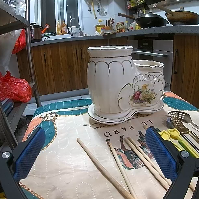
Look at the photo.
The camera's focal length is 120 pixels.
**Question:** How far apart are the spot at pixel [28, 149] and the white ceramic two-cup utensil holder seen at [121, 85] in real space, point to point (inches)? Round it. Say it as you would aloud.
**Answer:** seven inches

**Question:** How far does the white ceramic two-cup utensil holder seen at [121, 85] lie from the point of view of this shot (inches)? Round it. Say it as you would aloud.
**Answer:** eight inches

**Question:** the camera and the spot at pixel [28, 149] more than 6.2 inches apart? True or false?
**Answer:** false

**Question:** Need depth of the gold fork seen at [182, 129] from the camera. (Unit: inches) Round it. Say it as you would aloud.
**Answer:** eight inches

